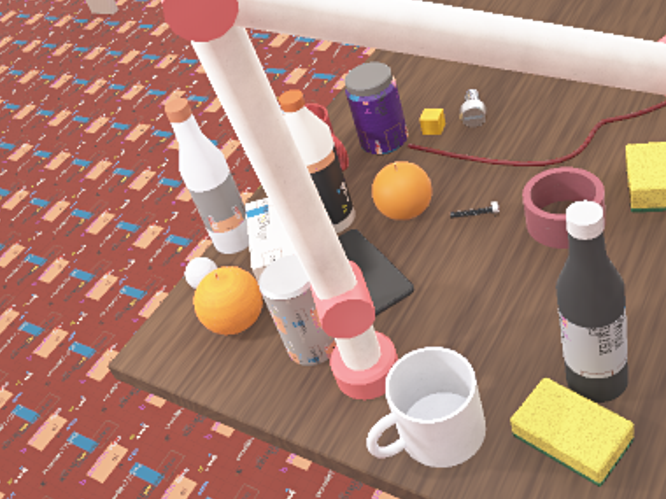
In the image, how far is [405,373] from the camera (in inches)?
33.66

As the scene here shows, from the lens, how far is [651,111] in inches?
44.45

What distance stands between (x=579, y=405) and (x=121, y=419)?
1598mm

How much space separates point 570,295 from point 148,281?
6.386 ft

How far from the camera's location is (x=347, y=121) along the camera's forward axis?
129.3 centimetres

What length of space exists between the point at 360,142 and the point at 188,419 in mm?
1151

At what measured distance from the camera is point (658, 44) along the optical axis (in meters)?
0.68

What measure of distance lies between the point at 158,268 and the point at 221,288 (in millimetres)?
1636

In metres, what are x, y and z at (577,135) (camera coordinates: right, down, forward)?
(0.334, -0.156, 1.135)

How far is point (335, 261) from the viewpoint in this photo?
0.79 metres

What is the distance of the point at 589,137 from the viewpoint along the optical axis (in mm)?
1117

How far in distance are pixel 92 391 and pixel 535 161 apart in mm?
1568

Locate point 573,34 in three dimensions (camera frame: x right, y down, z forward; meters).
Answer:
(0.193, -0.172, 0.658)

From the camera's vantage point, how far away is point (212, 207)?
1.08 metres

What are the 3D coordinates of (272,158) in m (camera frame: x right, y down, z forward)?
(-0.051, -0.077, 0.695)

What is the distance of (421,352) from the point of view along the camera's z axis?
0.84 m

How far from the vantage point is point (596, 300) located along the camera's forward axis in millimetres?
745
